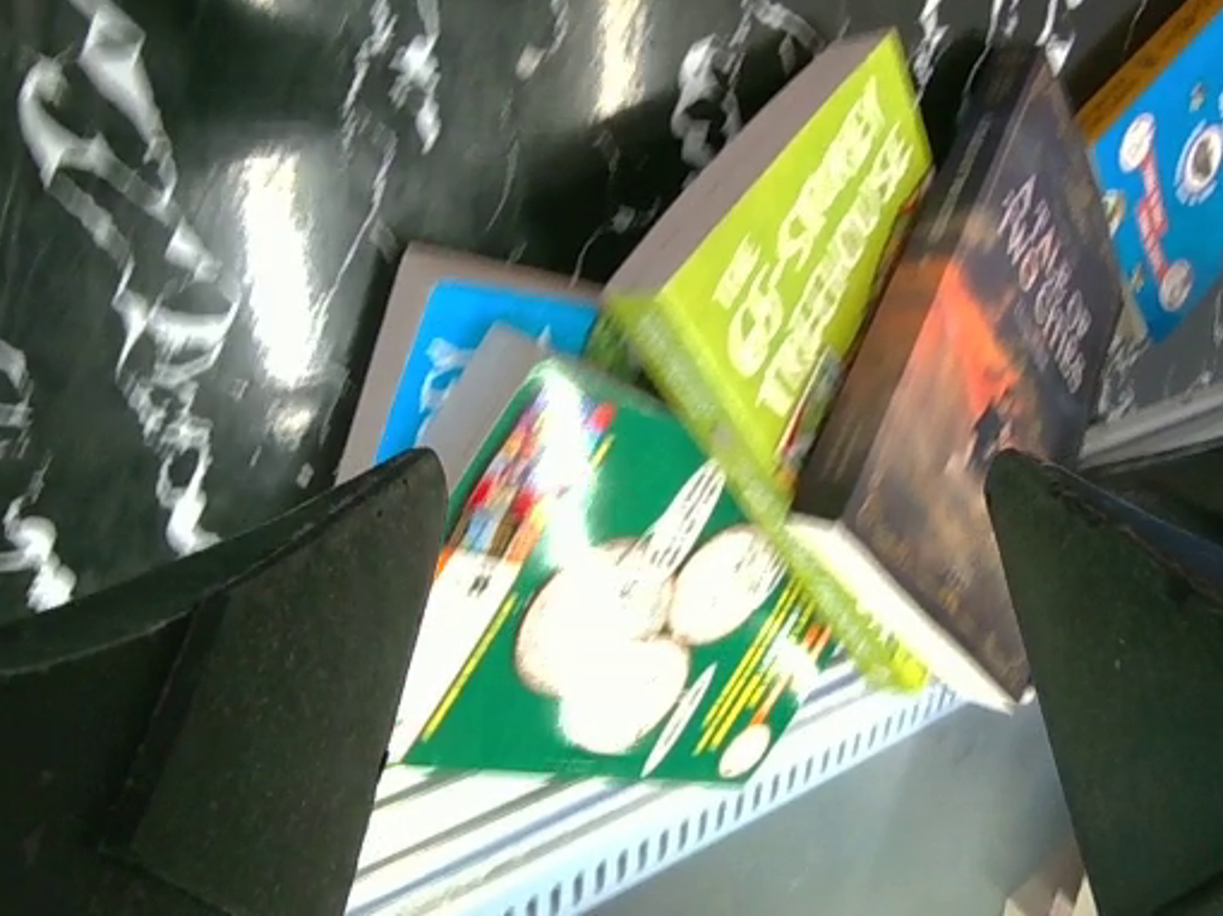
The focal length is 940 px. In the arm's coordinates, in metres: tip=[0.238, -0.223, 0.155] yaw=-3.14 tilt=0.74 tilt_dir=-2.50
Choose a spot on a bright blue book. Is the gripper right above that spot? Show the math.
Bright blue book: pixel (452, 298)
Where the gripper would land: (408, 227)
Gap right in the picture ≈ 0.001 m
Gap up in the picture ≈ -0.013 m
Picture right, in the arm's axes = (cos(yaw), sin(yaw)) = (cos(-3.14), sin(-3.14)) = (-1.000, -0.002)
Picture up, in the arm's axes = (-sin(yaw), cos(yaw)) = (0.002, -1.000)
Move = gap right × picture right + gap up × picture up = 0.001 × (-1.000, -0.002) + (-0.013) × (0.002, -1.000) = (-0.001, 0.013) m
Goal = tip + move = (0.238, -0.223) + (-0.001, 0.013) = (0.237, -0.210) m
Length of the move = √((-0.001)² + 0.013²) = 0.013 m
Lined up (within 0.02 m)? 0.013 < 0.02, so yes
